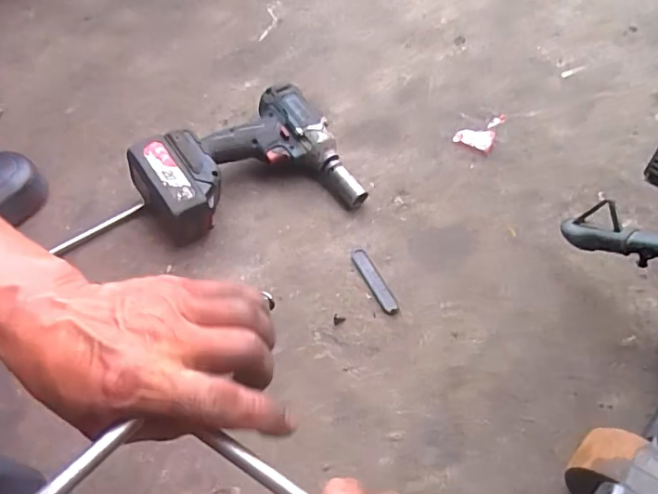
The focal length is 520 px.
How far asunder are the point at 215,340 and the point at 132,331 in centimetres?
4.1

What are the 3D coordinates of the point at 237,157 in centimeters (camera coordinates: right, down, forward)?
(-11.8, -11.5, 66.8)

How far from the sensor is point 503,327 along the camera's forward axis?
58.6cm

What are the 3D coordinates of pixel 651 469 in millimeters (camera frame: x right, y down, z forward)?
(161, 111, 261)

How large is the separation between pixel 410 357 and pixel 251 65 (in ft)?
1.77

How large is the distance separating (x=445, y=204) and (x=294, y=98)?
9.66 inches

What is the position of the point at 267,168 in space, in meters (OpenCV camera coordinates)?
(-0.080, -0.102, 0.674)

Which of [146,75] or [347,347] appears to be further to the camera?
[146,75]

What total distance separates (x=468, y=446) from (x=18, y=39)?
99.7 cm

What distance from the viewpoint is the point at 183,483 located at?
19.00 inches

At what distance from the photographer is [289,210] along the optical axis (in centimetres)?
66.8

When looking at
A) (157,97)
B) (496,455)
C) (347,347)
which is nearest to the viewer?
(496,455)

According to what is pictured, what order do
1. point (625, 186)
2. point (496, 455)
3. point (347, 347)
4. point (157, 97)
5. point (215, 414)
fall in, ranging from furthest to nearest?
point (157, 97) → point (625, 186) → point (347, 347) → point (496, 455) → point (215, 414)

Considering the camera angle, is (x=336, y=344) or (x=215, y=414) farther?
(x=336, y=344)

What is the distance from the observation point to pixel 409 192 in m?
0.69

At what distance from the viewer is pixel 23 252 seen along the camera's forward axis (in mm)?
286

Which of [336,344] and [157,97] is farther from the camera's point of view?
[157,97]

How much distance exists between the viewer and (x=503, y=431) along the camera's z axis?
1.712 ft

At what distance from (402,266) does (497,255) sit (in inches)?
4.89

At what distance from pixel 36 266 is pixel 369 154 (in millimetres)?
526

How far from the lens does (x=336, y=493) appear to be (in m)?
0.23

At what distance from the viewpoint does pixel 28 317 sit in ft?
0.85

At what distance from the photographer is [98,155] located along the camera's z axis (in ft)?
2.36
